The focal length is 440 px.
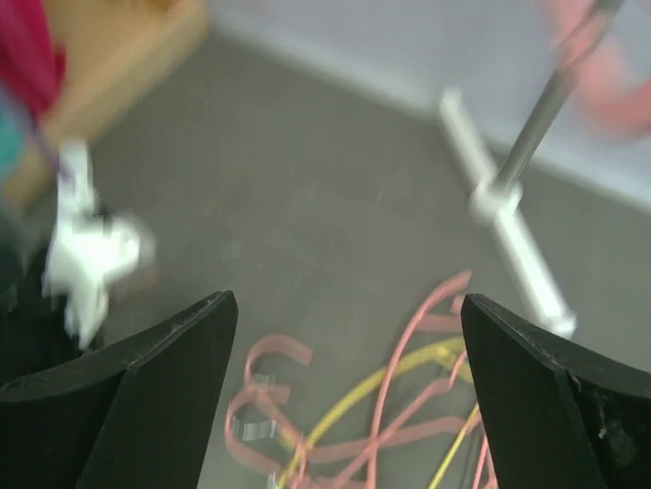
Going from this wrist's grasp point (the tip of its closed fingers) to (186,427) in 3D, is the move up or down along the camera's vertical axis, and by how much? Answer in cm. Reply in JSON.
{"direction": "down", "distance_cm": 2.4}

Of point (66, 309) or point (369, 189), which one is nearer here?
point (66, 309)

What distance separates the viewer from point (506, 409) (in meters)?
0.103

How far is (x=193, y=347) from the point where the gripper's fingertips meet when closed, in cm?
5.5

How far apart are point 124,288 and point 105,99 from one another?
258 mm

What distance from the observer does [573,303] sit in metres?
0.493

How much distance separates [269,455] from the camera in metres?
0.395

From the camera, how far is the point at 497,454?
0.109 meters

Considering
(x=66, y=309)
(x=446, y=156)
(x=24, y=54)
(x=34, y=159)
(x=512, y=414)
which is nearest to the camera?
(x=512, y=414)

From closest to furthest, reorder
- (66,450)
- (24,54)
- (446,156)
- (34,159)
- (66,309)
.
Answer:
(66,450)
(66,309)
(24,54)
(34,159)
(446,156)

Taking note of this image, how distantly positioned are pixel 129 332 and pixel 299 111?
14.32 inches

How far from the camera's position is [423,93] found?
2.135 feet

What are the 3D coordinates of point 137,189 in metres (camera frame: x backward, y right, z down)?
(-0.539, -0.222, -0.065)

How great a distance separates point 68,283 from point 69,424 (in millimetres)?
256

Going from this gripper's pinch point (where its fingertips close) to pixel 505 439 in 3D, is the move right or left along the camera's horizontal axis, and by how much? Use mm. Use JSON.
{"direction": "right", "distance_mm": 36}

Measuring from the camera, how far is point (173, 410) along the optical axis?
0.327ft

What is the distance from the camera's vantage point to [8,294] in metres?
0.229

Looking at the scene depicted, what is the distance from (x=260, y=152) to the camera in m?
0.583

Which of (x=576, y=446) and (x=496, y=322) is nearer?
(x=576, y=446)

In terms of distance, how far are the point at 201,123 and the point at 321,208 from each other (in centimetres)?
20.8

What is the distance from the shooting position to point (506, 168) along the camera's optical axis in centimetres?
49.0

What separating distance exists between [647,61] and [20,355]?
64.6 cm

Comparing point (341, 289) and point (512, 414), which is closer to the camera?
point (512, 414)

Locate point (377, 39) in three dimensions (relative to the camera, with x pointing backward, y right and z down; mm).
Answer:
(-623, 76, -292)

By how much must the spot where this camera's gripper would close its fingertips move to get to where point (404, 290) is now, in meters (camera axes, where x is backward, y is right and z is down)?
(-0.340, 0.082, 0.032)

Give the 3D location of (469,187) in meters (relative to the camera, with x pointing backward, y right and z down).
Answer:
(-0.572, 0.191, -0.075)

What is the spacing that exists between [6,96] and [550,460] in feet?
1.836
